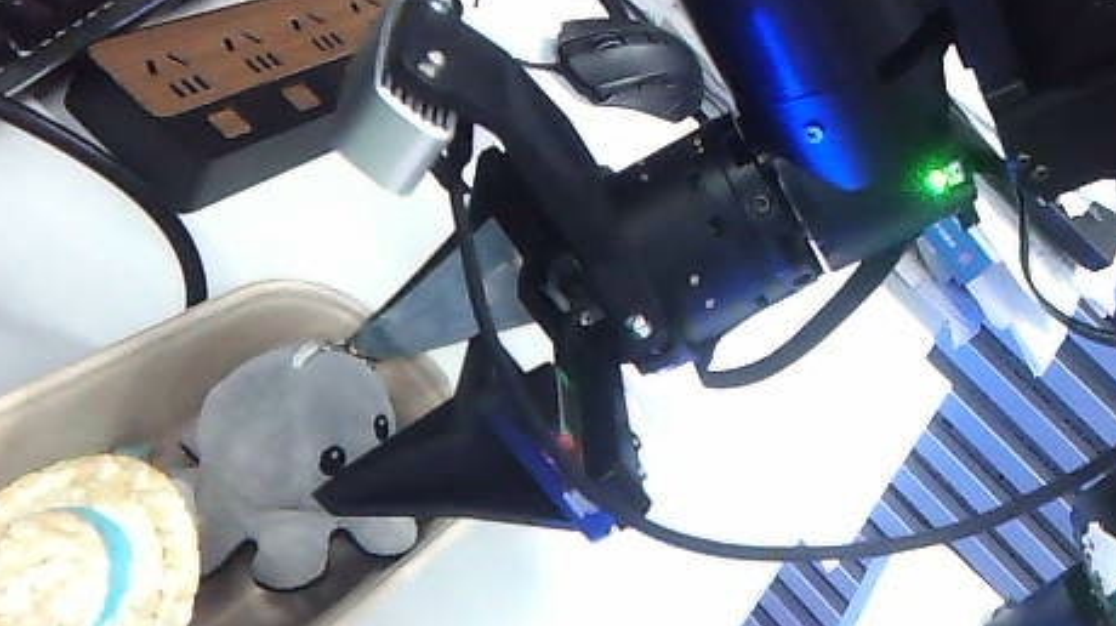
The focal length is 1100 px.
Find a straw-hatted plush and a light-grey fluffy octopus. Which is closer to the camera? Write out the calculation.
Straw-hatted plush: pixel (64, 588), depth: about 27.1 cm
Light-grey fluffy octopus: pixel (297, 450), depth: about 33.6 cm
Compare the depths: 27.1 < 33.6
Answer: straw-hatted plush
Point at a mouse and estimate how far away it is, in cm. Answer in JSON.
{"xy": [622, 52], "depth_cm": 67.7}
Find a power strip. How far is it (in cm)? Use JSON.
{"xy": [248, 90], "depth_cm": 46.9}
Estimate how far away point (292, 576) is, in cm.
33.5
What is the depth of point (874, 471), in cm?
58.5
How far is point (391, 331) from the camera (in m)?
0.37
